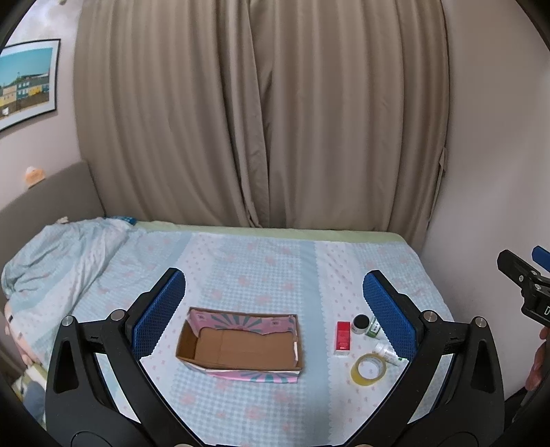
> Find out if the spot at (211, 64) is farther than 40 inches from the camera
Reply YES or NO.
NO
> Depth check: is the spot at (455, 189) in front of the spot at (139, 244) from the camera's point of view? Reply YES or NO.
YES
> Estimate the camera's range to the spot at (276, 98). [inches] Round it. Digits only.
32
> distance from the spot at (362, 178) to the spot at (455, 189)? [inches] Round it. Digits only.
19
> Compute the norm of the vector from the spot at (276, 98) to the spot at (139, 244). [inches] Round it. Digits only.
37
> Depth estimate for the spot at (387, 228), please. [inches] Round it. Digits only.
40
